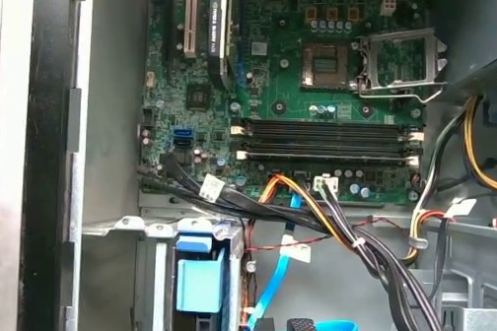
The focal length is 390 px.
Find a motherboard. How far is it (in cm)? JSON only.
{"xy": [293, 53], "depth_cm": 34.2}
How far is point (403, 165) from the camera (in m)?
0.330
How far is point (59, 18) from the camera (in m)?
0.188
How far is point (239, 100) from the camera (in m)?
0.343
